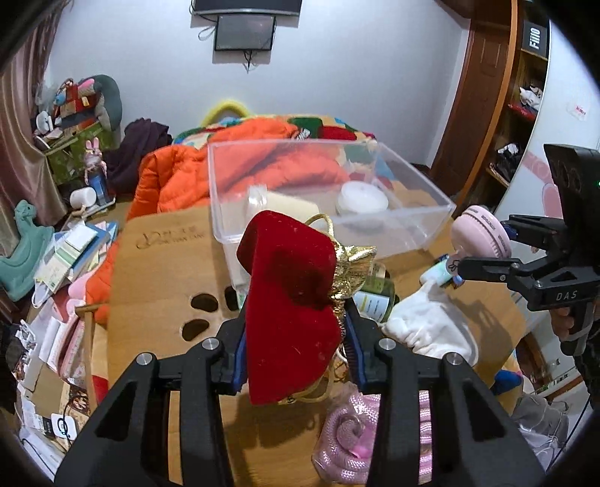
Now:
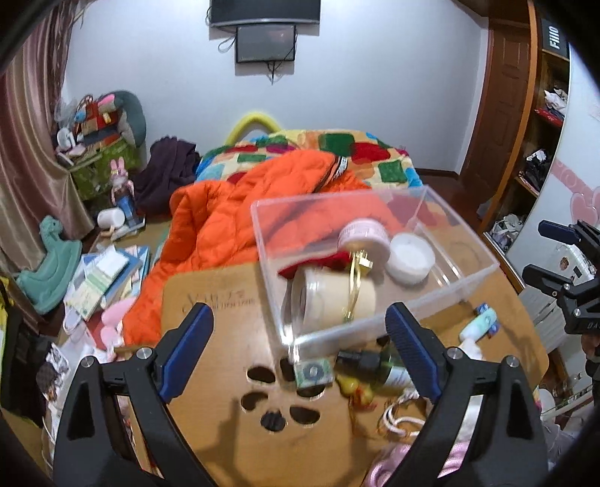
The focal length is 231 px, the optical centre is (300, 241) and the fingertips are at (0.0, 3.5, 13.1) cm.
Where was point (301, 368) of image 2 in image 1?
[244, 290]
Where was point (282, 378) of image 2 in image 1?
[225, 307]
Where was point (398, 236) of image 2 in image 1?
[351, 183]
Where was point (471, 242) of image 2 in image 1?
[426, 190]
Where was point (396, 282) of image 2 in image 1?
[349, 225]
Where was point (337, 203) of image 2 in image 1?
[295, 160]
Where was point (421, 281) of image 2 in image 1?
[374, 228]
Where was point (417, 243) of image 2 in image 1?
[371, 190]
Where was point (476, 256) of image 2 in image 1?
[431, 201]
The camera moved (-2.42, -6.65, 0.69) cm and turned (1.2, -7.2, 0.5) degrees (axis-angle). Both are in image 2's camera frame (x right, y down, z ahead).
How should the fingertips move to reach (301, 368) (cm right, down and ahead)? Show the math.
In image 1: (244, 290)
Lens distortion: too large to triangulate
Estimated depth: about 18.4 cm
Right of the camera: about 0.1 cm
Down from the camera: about 11.3 cm
Offset = (right, down, depth) - fingertips = (0.1, 11.3, 18.4) - (0.0, 3.5, 13.1) = (0.1, 7.8, 5.3) cm
Is that point where the fingertips would close? no
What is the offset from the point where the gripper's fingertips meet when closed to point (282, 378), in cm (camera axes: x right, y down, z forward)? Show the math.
In image 1: (225, 307)
Lens distortion: too large to triangulate
Estimated depth: about 18.7 cm
Right of the camera: about -1.7 cm
Down from the camera: about 12.8 cm
Offset = (right, down, depth) - fingertips = (-1.7, 12.8, 18.7) - (0.0, 3.5, 13.1) = (-1.7, 9.3, 5.6) cm
Is that point where the fingertips would close? no
